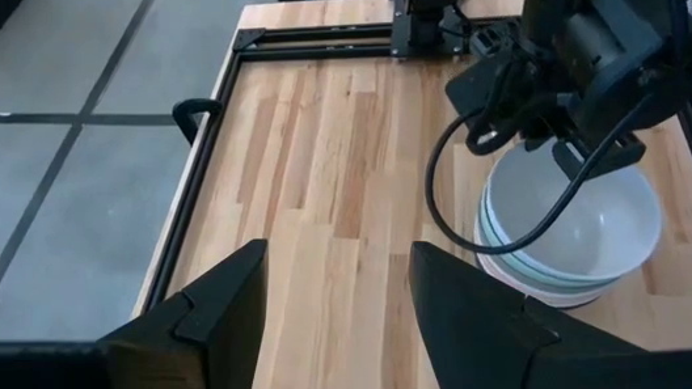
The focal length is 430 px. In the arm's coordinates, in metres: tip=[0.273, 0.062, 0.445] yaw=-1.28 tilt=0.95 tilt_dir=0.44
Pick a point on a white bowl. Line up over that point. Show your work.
White bowl: pixel (574, 216)
Going straight down, the gripper lands: below the picture
Error right in the picture ≈ 0.209 m
Error up in the picture ≈ 0.182 m
Picture right, in the arm's axes = (cos(yaw), sin(yaw)) = (cos(-1.28), sin(-1.28)) = (0.287, -0.958)
Picture up, in the arm's axes = (-sin(yaw), cos(yaw)) = (0.958, 0.287)
Move = error right × picture right + error up × picture up = 0.209 × (0.287, -0.958) + 0.182 × (0.958, 0.287) = (0.234, -0.148) m
New position = tip + move = (0.273, 0.062) + (0.234, -0.148) = (0.507, -0.086) m
Distance to move = √(0.234² + (-0.148)²) = 0.277 m
Already lined up (within 0.02 m)? 0.277 ≥ 0.02, so no
